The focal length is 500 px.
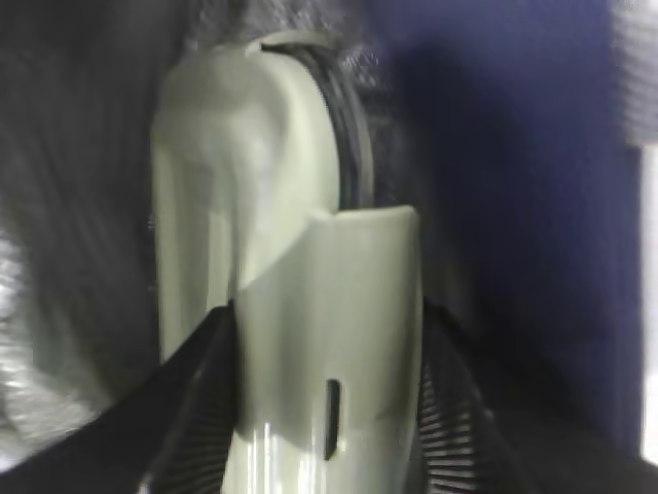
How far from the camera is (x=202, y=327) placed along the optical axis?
102mm

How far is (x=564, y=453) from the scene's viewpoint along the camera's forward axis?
63 mm

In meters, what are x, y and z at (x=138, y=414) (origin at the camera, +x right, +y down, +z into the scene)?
(-0.028, 0.027, 0.074)

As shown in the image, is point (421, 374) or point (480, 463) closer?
point (480, 463)

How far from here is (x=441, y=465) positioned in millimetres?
94

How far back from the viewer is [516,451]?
6.4cm

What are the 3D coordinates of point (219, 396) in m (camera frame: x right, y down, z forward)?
(-0.020, 0.031, 0.093)

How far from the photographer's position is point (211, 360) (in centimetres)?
9.0

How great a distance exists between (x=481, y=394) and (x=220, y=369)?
0.046m

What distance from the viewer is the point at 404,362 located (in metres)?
0.095

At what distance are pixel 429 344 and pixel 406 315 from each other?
12 mm

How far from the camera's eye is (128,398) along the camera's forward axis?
7.8 cm

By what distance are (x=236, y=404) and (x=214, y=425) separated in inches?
0.65

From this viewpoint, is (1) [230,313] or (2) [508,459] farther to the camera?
(1) [230,313]

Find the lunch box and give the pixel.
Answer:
(279,269)

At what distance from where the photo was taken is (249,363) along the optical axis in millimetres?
101

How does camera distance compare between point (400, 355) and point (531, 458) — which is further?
point (400, 355)
